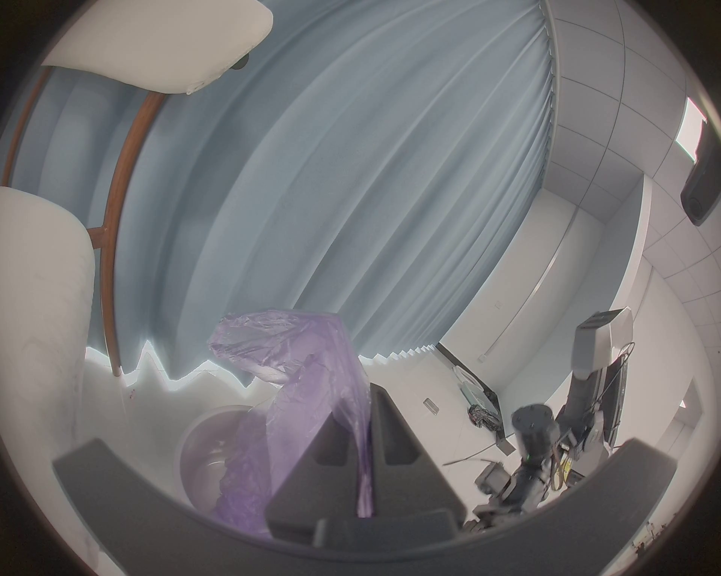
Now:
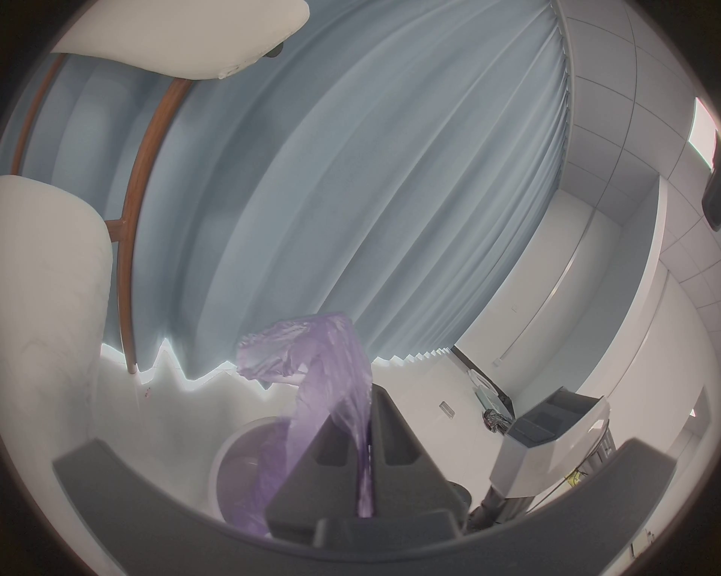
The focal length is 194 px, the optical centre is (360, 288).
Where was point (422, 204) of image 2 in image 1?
[396, 204]
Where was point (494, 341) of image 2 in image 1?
[478, 337]
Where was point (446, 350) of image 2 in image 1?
[431, 347]
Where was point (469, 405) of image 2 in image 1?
[454, 401]
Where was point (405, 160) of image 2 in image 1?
[376, 162]
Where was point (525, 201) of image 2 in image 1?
[506, 200]
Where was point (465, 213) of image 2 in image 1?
[441, 212]
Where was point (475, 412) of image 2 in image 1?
[460, 408]
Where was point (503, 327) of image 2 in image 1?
[487, 324]
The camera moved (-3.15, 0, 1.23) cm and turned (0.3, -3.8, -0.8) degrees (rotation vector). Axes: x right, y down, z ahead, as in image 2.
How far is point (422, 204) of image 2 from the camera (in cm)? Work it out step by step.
In image 1: (396, 204)
Lens distortion: too large to triangulate
Depth by eye ~ 48.8 cm
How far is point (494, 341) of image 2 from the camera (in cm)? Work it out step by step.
In image 1: (478, 337)
Lens distortion: too large to triangulate
Depth by eye ~ 205.1 cm
